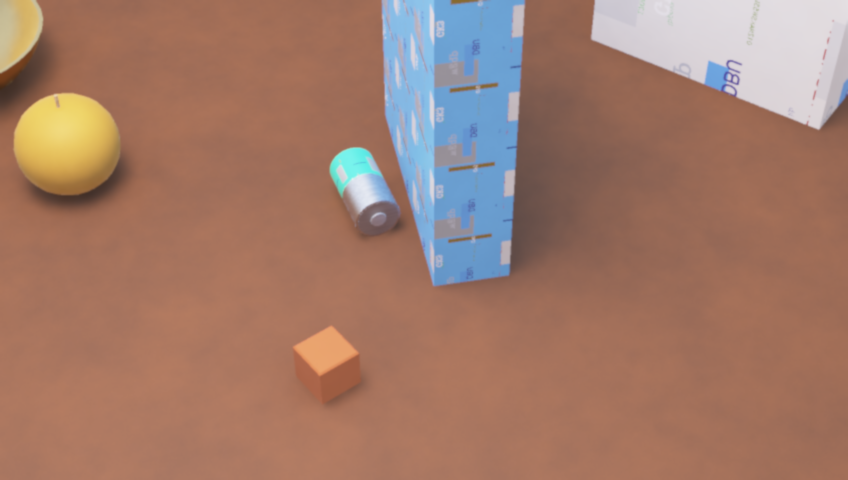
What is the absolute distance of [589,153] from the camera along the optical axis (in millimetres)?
1005

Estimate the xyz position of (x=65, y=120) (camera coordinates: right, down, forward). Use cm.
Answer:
(-25.1, -8.4, 92.9)

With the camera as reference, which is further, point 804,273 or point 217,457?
point 804,273

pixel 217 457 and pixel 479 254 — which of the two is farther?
pixel 479 254

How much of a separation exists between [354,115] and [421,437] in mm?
320

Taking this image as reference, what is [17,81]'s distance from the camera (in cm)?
107.3

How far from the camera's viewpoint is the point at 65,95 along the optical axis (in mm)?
951

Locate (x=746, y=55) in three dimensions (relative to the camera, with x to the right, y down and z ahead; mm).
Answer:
(249, -142, 1024)

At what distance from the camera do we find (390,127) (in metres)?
1.018

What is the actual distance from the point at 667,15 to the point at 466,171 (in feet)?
0.982

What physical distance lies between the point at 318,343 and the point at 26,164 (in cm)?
26.8

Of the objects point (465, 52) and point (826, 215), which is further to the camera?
point (826, 215)

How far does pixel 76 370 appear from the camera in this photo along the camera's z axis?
2.794 ft

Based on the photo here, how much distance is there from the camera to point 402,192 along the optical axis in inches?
38.33

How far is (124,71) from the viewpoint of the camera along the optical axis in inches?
42.60

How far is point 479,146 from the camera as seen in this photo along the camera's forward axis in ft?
2.707

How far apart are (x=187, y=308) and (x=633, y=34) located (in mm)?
436
